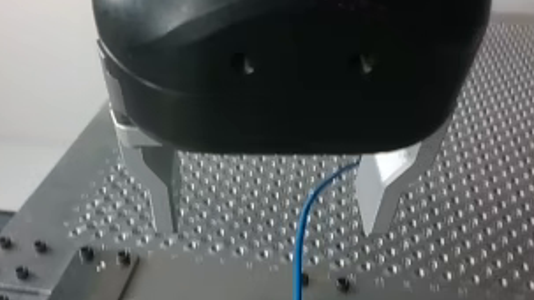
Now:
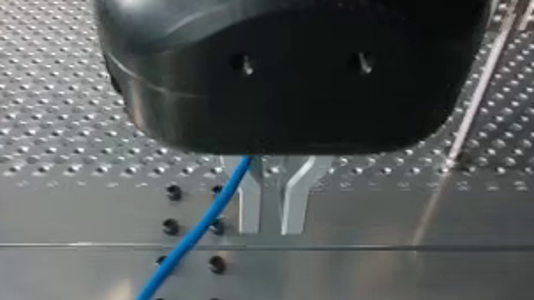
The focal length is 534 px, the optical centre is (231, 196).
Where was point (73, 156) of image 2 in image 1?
[216, 236]
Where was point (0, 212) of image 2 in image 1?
[157, 279]
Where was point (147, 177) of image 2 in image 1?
[278, 262]
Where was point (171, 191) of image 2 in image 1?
[300, 277]
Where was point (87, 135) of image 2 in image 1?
[227, 218]
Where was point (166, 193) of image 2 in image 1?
[296, 278]
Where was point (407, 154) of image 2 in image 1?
[524, 269]
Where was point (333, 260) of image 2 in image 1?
out of view
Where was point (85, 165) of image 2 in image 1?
[226, 245]
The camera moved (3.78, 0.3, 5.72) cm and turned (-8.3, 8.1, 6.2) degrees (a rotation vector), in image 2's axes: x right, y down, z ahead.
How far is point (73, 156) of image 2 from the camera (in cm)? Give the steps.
Same point in image 1: (216, 236)
Lens distortion: small
Without the rotation = (216, 236) rotated by (8.3, -8.1, -6.2) degrees = (140, 164)
Disparity in x = 140 - 73 = 67 px
Pixels from centre = 140 - 231 = -91 px
Depth = (focal length * move right - pixels from centre * move ahead) / disparity = (534 * 3.78 - (-91) * 5.72) / 67 = (2018.52 - (-520.52)) / 67 = 2539.04 / 67 = 37.9 cm
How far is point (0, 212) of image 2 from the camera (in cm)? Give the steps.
Same point in image 1: (157, 279)
Lens distortion: small
Without the rotation = (157, 279) rotated by (8.3, -8.1, -6.2) degrees = (85, 214)
Disparity in x = 85 - 0 = 85 px
Pixels from centre = 85 - 231 = -146 px
Depth = (focal length * move right - pixels from centre * move ahead) / disparity = (534 * 3.78 - (-146) * 5.72) / 85 = (2018.52 - (-835.12)) / 85 = 2853.64 / 85 = 33.6 cm
